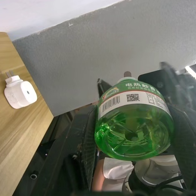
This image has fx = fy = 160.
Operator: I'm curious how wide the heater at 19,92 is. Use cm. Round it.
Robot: 6 cm, roughly.
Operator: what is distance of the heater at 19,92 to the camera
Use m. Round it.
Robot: Looks like 0.35 m.
